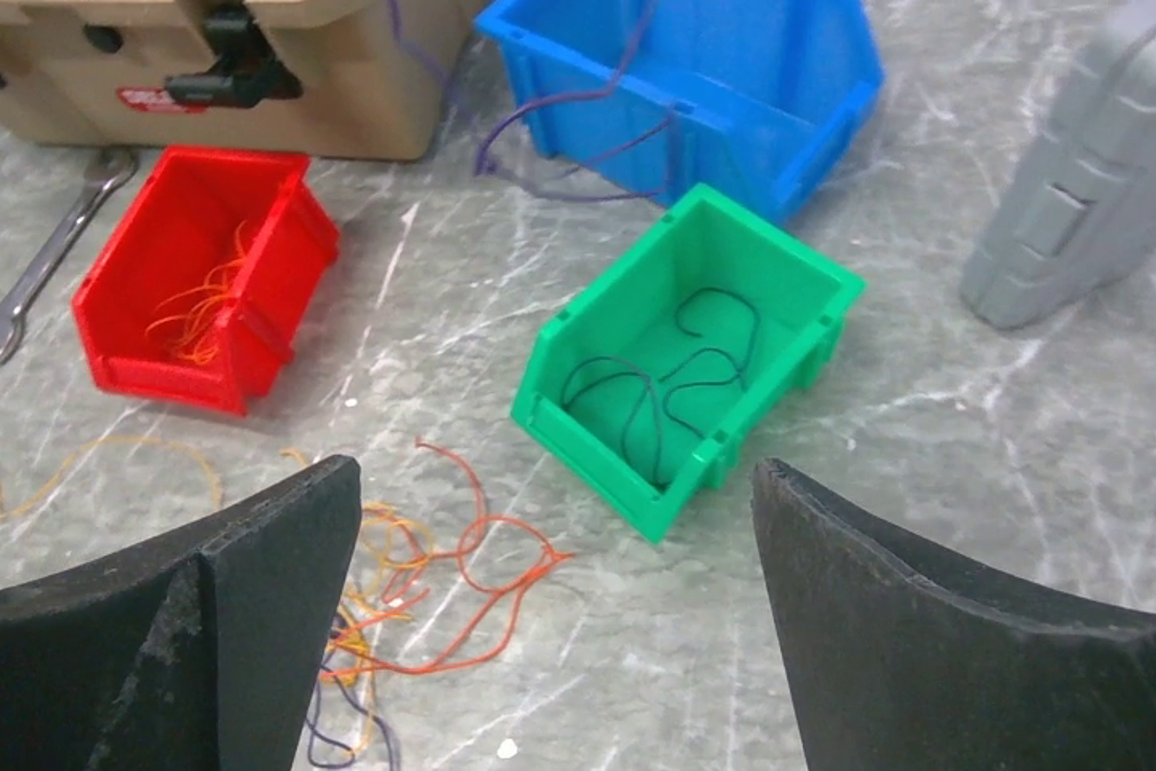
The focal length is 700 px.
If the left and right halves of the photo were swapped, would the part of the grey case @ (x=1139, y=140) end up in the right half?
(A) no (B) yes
(A) no
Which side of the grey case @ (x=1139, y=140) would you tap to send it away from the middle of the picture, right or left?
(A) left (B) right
(A) left
